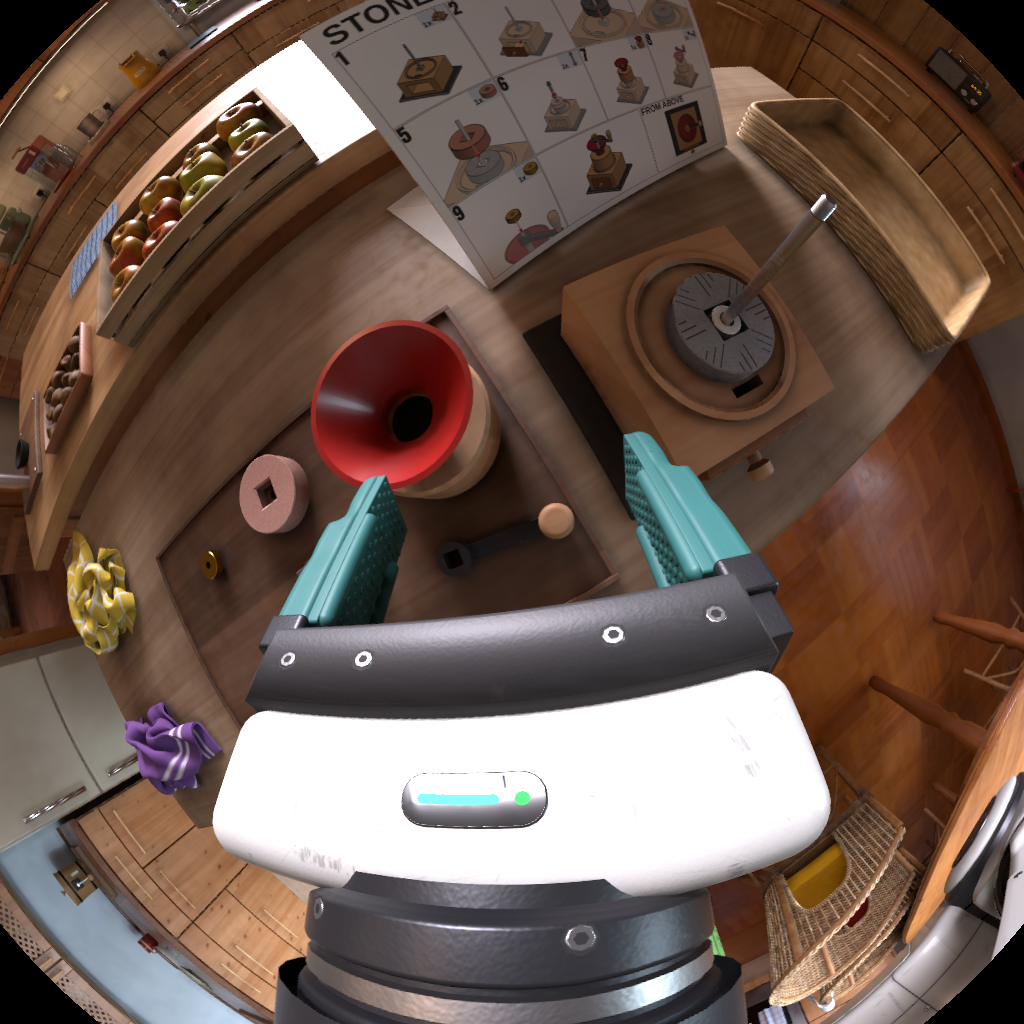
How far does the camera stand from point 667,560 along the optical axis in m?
0.107

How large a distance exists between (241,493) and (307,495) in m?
0.077

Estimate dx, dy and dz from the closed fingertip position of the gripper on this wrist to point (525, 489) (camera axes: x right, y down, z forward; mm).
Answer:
(13, -9, 185)

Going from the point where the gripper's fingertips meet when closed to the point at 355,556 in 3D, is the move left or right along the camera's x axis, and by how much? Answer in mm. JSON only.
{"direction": "left", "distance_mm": 45}

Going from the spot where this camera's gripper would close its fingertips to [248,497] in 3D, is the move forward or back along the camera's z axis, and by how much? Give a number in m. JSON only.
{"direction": "forward", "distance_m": 0.186}

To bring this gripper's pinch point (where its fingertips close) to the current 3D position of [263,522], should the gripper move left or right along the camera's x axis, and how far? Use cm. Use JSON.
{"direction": "left", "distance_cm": 24.3}

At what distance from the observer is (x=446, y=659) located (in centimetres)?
6.2

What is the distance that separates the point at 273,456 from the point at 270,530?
72 mm

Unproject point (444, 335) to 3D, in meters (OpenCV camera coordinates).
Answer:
(-0.042, -0.109, 0.226)

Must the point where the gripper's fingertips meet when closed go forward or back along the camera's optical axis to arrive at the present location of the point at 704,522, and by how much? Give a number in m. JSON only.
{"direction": "back", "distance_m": 0.062}

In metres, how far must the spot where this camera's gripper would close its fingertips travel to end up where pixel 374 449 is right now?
0.141

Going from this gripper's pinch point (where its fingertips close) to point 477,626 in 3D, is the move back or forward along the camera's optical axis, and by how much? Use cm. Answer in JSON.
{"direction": "back", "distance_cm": 8.7}

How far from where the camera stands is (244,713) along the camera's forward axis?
0.373 metres

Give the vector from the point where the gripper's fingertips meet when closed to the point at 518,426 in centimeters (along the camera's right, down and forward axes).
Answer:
(0.7, -6.4, 18.5)

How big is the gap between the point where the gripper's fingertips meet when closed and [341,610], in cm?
7.9

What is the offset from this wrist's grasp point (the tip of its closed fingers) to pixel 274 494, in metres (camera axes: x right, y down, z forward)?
(-0.243, -0.007, 0.204)

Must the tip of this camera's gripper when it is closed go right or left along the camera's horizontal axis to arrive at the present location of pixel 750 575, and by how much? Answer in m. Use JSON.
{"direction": "right", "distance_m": 0.052}

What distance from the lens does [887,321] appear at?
0.299m

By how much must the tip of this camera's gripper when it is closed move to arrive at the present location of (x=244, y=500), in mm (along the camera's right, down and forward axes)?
(-270, -1, 186)

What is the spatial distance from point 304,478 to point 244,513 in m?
0.077
